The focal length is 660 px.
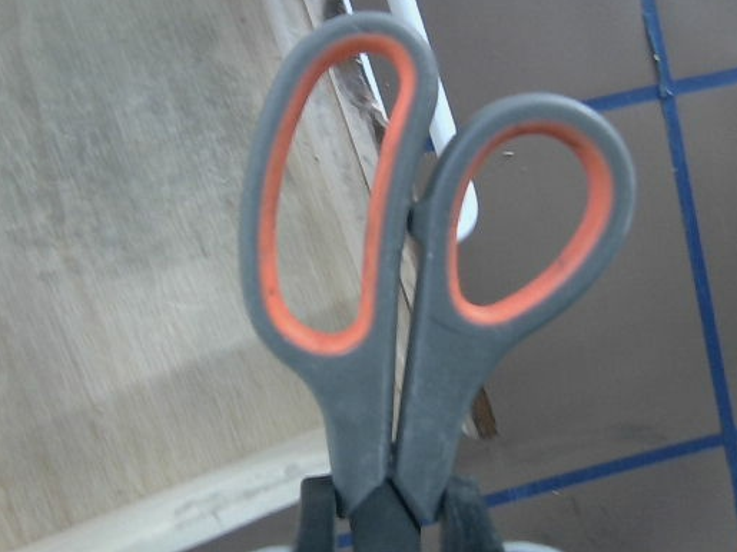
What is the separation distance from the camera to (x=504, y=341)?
0.468 feet

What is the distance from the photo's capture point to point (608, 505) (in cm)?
47.2

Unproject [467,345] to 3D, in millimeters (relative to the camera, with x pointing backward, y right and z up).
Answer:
(-142, 21, -15)

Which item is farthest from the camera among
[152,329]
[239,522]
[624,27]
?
[624,27]

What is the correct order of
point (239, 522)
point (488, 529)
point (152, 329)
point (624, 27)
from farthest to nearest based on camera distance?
point (624, 27) → point (152, 329) → point (239, 522) → point (488, 529)

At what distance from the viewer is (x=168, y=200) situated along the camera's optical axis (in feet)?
0.98

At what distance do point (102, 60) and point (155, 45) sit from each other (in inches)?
0.96

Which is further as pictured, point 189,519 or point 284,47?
point 284,47

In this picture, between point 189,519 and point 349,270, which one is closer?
point 189,519

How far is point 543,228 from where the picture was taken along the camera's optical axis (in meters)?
0.45

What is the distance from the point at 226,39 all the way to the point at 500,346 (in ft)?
0.73

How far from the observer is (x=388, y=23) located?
13.7 cm

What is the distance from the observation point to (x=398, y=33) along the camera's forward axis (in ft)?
0.45

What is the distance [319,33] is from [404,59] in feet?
0.06

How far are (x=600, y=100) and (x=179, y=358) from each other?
318 millimetres

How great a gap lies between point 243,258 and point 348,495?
5.6 cm

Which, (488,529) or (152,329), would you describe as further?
(152,329)

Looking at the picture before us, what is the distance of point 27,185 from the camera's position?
0.941ft

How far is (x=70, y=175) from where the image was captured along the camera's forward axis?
29.0 cm

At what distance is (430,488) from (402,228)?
0.06 meters

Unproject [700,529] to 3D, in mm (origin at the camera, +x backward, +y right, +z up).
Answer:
(-483, 237, -182)

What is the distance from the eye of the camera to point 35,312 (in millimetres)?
290

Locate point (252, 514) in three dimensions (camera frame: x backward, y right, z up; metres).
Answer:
(-0.277, -0.049, -0.100)
